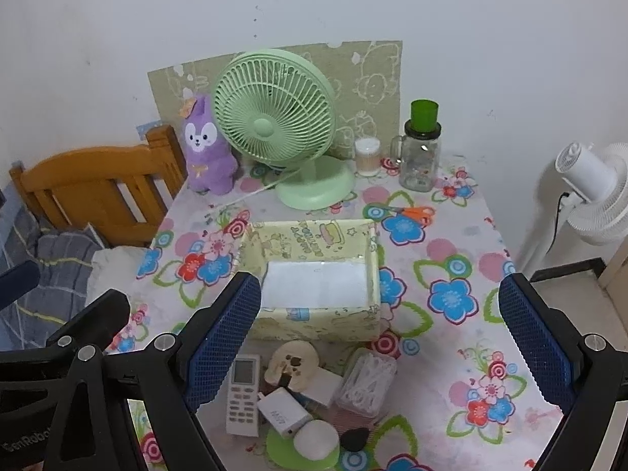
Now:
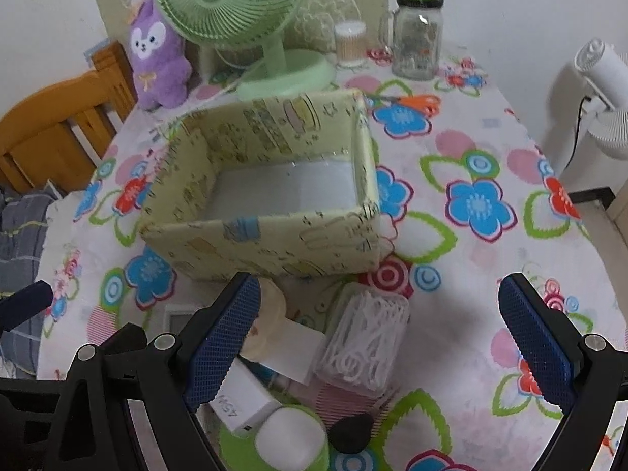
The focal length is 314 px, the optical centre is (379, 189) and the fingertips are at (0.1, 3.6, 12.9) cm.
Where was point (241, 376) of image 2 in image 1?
[288, 400]
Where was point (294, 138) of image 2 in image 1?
[325, 247]
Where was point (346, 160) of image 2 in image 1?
[360, 262]
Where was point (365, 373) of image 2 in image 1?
[366, 402]
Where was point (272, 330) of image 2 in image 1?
[309, 373]
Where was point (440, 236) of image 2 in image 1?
[421, 319]
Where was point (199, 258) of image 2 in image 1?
[262, 327]
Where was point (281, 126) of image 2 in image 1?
[317, 239]
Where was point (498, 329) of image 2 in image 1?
[454, 382]
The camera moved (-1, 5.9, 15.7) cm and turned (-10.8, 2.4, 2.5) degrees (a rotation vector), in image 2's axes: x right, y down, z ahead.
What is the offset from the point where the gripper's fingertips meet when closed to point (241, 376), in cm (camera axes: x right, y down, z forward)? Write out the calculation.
Same point in image 1: (288, 400)
Lens distortion: too large to triangulate
Depth ≈ 19.1 cm
Right of the camera ≈ -10.5 cm
Down from the camera ≈ 14.2 cm
From the fingertips = (right, down, depth) − fingertips = (-10.5, 14.2, 19.1) − (0.1, 3.6, 12.9) = (-10.6, 10.6, 6.2) cm
Between the fingers? no
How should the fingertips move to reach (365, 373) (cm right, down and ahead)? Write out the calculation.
Same point in image 1: (366, 402)
Lens distortion: too large to triangulate
Depth ≈ 20.8 cm
Right of the camera ≈ -1.0 cm
Down from the camera ≈ 13.9 cm
From the fingertips = (right, down, depth) − fingertips = (-1.0, 13.9, 20.8) − (0.1, 3.6, 12.9) = (-1.1, 10.3, 7.9) cm
Between the fingers? no
